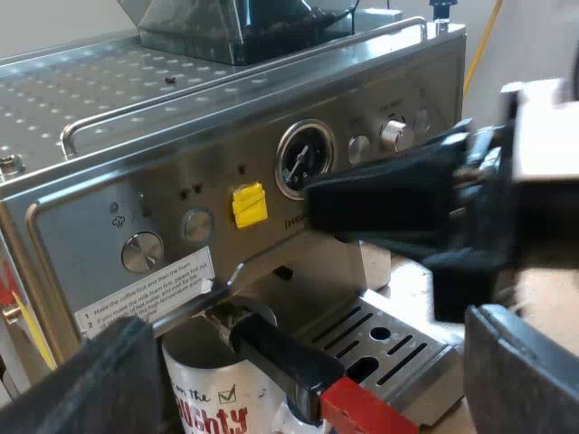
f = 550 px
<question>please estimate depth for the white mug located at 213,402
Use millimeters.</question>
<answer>It's 364 millimeters away.</answer>
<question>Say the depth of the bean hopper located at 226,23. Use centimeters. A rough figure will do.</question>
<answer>I'd estimate 33 centimeters.</answer>
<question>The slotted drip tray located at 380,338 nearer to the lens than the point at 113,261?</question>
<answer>Nope.</answer>
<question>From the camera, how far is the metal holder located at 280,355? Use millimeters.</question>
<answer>Roughly 287 millimeters from the viewpoint.</answer>
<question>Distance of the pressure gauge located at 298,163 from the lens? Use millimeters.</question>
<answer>Looks like 301 millimeters.</answer>
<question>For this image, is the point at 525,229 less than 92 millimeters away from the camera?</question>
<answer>Nope.</answer>
